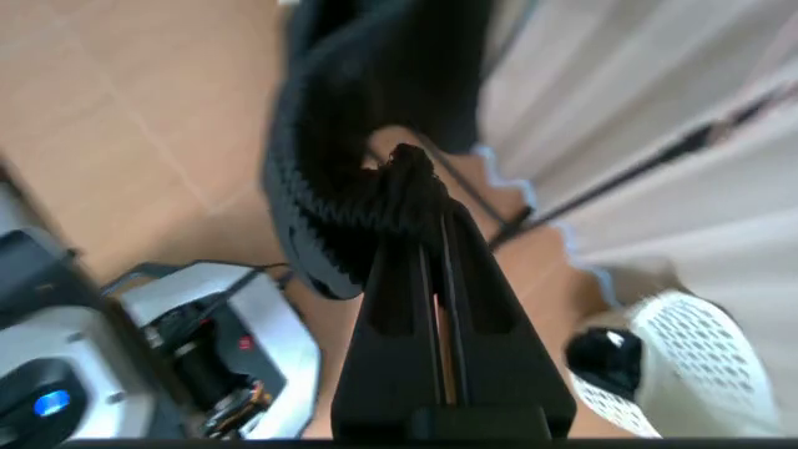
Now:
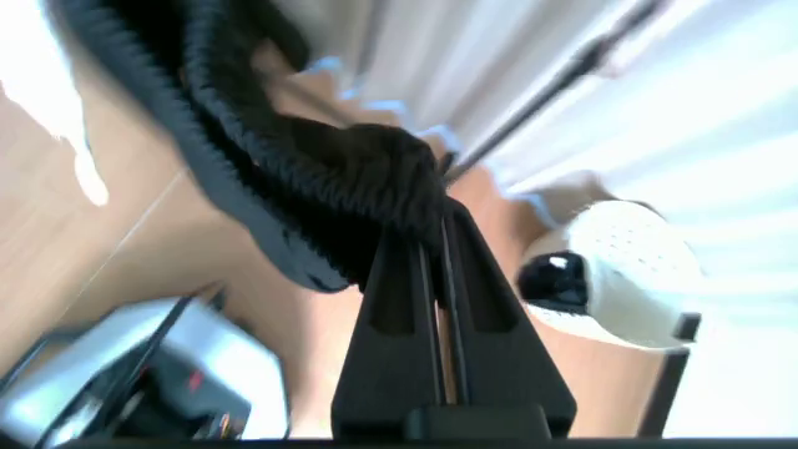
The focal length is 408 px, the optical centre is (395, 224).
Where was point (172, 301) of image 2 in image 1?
[243, 270]
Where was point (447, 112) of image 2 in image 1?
[535, 168]
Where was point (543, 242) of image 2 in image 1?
[601, 317]
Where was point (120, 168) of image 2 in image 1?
[234, 146]
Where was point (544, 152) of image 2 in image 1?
[624, 228]
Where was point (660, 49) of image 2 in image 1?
[772, 151]
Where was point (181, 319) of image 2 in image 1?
[246, 288]
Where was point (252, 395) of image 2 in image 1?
[289, 373]
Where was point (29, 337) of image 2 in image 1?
[122, 266]
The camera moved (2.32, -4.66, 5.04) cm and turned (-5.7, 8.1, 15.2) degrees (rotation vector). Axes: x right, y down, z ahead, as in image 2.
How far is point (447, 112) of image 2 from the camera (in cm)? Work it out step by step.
In image 1: (535, 168)
Lens distortion: small
Corrected for the turn = (535, 168) rotated by (5.7, -8.1, -15.2) degrees = (452, 102)
Parallax in y = 102 − 112 = -10 px
Pixels from centre = 102 − 224 = -122 px
Depth = (focal length × move down − pixels from centre × move ahead) / parallax = (408 × (-4.66) − (-122) × 5.04) / (-10) = (-1901.28 − (-614.88)) / (-10) = -1286.4 / (-10) = 128.6 cm
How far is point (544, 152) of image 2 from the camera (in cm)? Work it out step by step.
In image 1: (624, 228)
Lens distortion: small
Corrected for the turn = (624, 228) rotated by (5.7, -8.1, -15.2) degrees = (544, 139)
Parallax in y = 139 − 152 = -13 px
Pixels from centre = 139 − 224 = -85 px
Depth = (focal length × move down − pixels from centre × move ahead) / parallax = (408 × (-4.66) − (-85) × 5.04) / (-13) = (-1901.28 − (-428.4)) / (-13) = -1472.88 / (-13) = 113.3 cm
